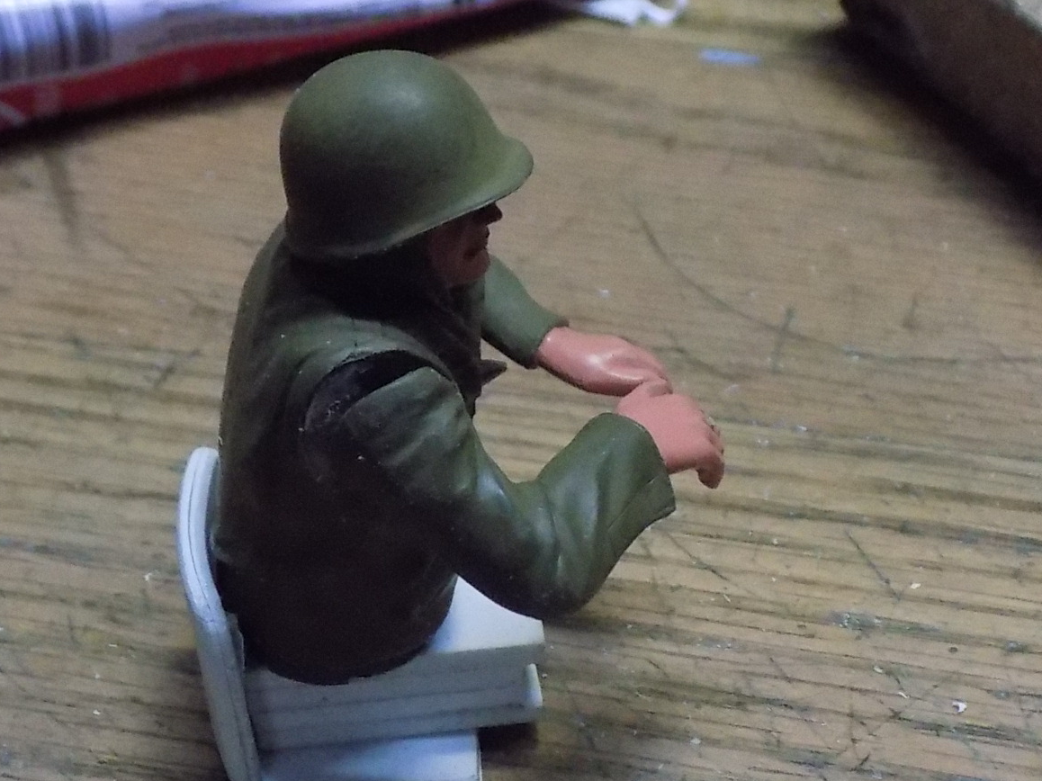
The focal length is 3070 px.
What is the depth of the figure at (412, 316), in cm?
22.6
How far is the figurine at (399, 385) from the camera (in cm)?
22.6
